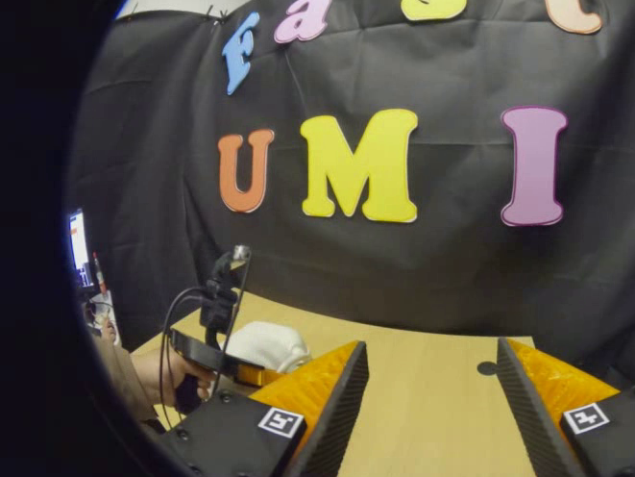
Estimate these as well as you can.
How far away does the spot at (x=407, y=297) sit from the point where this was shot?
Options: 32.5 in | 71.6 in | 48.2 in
32.5 in

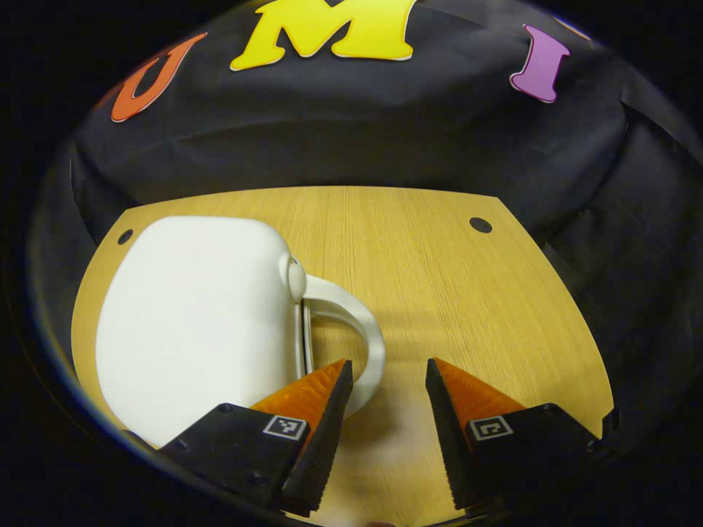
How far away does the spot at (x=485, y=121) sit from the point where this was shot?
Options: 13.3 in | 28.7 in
13.3 in

